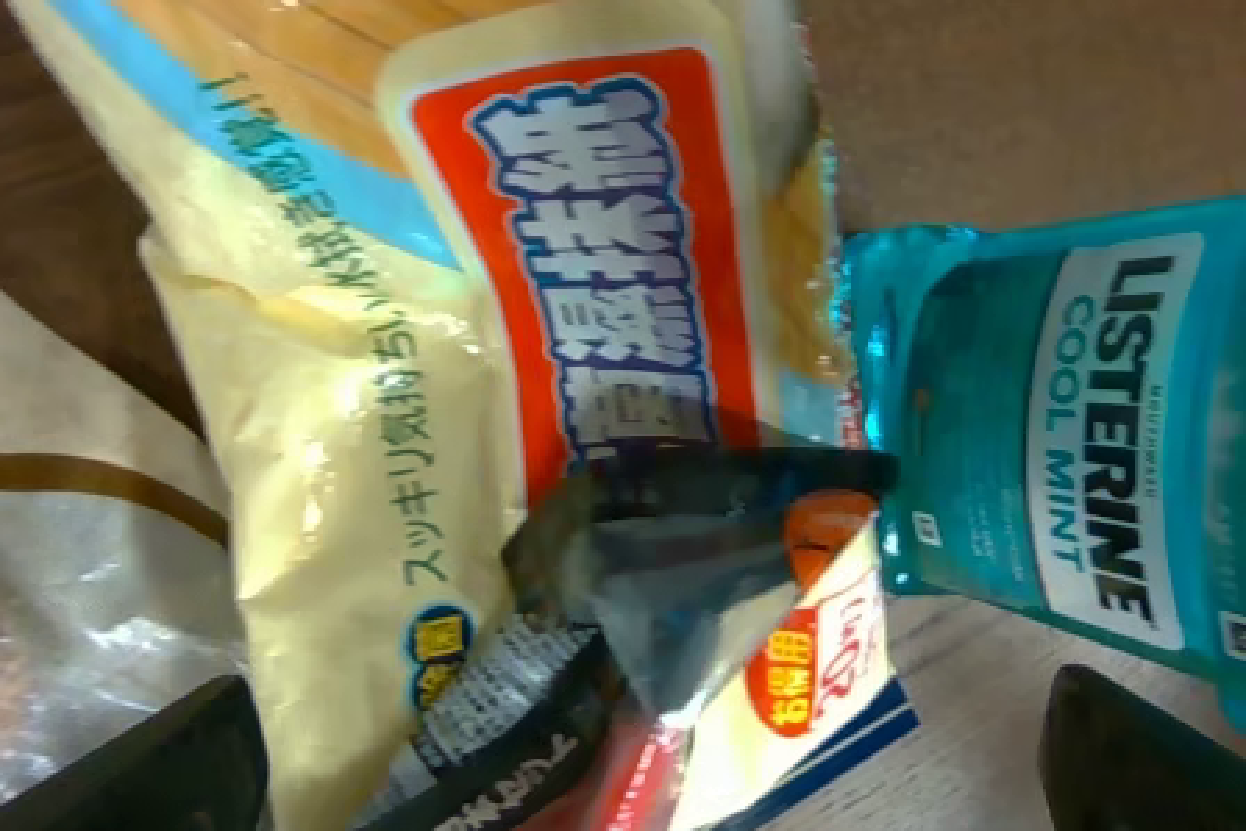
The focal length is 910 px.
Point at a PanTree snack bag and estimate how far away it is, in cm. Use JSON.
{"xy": [449, 109], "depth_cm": 12.5}
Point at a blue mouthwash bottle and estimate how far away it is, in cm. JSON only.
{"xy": [1202, 396], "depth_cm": 11.4}
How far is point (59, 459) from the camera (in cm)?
14.3
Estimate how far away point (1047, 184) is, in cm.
23.3
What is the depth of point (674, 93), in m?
0.12
